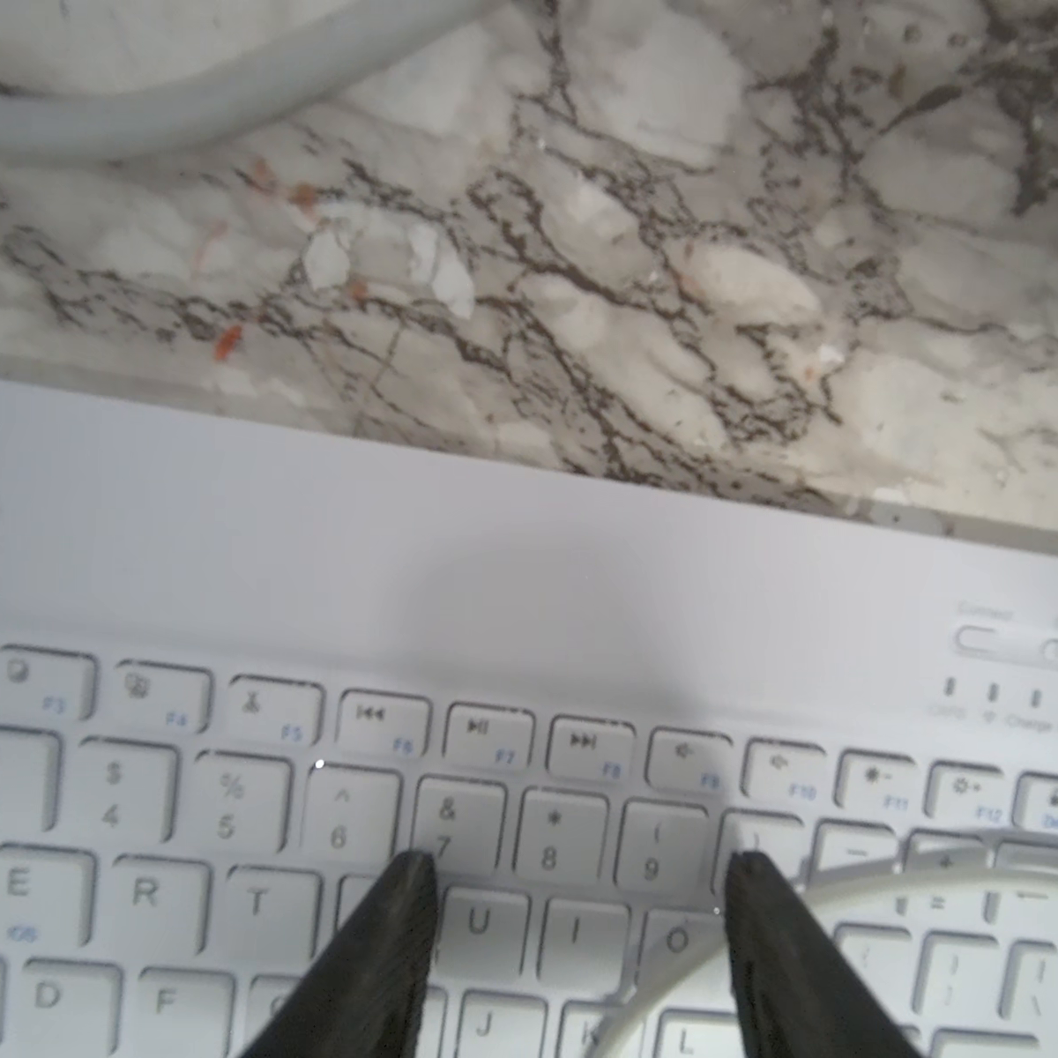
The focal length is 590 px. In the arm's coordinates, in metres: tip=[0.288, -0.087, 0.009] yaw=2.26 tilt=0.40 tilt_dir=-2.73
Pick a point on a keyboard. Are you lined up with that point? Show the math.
Keyboard: pixel (135, 663)
Going straight down, the gripper lands at: (575, 874)
Gap right in the image: about -0.064 m
Gap up in the image: about 0.034 m
Image right, in the arm's axes = (cos(yaw), sin(yaw)) = (cos(2.26), sin(2.26)) = (-0.636, 0.772)
Image up, in the arm's axes = (-sin(yaw), cos(yaw)) = (-0.772, -0.636)
Move = gap right * image right + gap up * image up = -0.064 * (-0.636, 0.772) + 0.034 * (-0.772, -0.636) = (0.014, -0.071) m
Goal = tip + move = (0.288, -0.087) + (0.014, -0.071) = (0.302, -0.158) m
Distance to move = sqrt(0.014^2 + (-0.071)^2) = 0.072 m
Lined up (within 0.02 m)? 0.072 >= 0.02, so no
